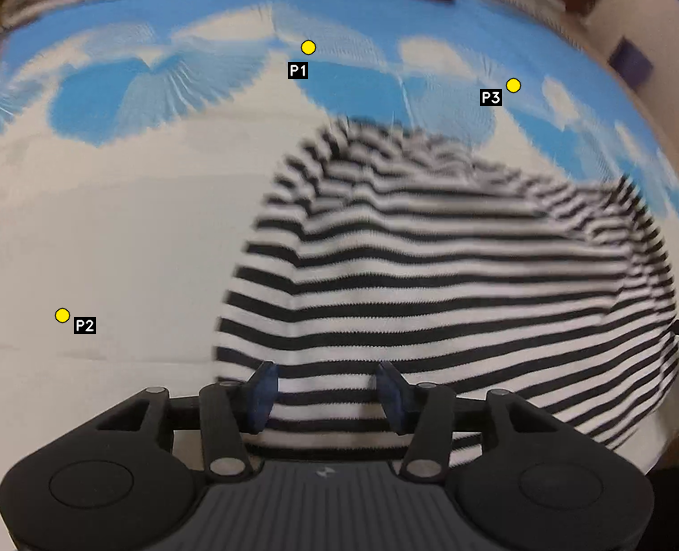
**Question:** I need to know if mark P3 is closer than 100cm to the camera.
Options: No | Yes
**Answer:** Yes

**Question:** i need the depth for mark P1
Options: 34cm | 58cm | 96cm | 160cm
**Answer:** 34cm

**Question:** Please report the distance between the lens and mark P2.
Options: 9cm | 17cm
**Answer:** 17cm

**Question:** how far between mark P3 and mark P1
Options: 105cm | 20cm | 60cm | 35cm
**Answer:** 35cm

